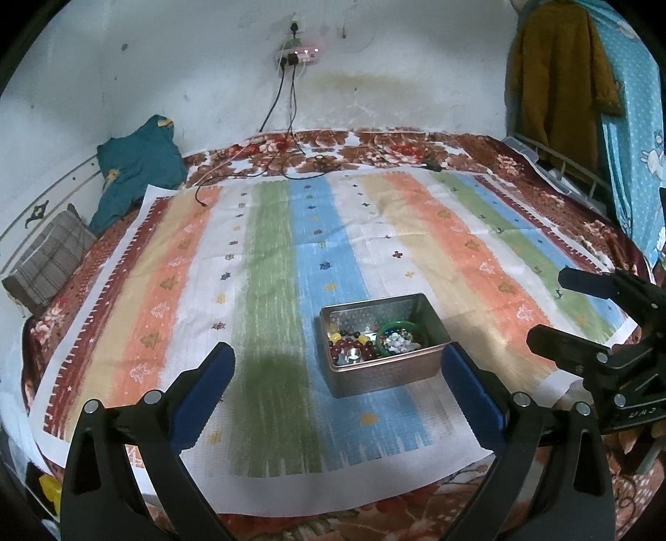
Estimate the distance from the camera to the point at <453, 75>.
34.8 in
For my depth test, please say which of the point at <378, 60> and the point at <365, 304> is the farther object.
the point at <378, 60>
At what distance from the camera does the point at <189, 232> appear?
22.2 in
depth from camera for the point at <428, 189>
29.2 in
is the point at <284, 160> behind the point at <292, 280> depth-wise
yes
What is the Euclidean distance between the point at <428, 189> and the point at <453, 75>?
30.9 in
